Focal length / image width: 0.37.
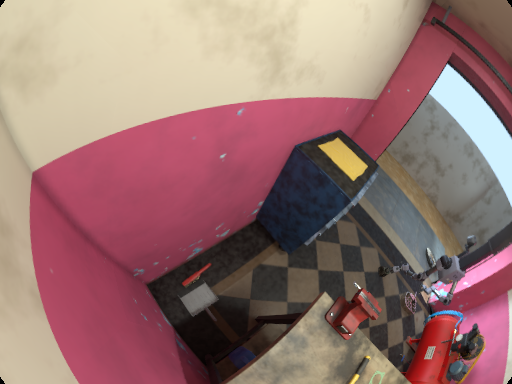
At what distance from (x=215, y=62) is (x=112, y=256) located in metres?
0.848

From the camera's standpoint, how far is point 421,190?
3.673m

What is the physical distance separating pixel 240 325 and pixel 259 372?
91.9cm

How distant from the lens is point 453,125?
8.221 feet

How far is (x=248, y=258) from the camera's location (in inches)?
62.51

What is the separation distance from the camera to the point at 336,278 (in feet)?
5.499

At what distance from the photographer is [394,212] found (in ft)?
8.697

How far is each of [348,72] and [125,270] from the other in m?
1.611

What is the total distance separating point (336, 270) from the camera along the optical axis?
1733 millimetres

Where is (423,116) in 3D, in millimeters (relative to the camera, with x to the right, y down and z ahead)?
(4033, -1818, 3063)

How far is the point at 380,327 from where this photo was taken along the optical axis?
1.399m

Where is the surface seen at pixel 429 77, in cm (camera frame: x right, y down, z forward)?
(165.0, -108.9, 102.6)

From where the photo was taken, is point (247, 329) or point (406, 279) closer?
point (247, 329)

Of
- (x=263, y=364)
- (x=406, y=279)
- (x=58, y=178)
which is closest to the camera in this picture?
(x=58, y=178)

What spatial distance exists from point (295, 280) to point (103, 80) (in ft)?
5.890

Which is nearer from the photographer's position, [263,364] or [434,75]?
[263,364]

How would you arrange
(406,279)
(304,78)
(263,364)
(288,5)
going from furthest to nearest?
1. (406,279)
2. (304,78)
3. (263,364)
4. (288,5)

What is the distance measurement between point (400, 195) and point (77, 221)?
4.363 meters

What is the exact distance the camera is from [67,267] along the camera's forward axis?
24.5cm

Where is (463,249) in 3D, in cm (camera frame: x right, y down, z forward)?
(598.4, 165.8, 292.0)

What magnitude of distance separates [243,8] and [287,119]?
1.821 ft

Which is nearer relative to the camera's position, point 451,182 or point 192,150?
point 192,150

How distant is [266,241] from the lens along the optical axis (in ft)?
5.700
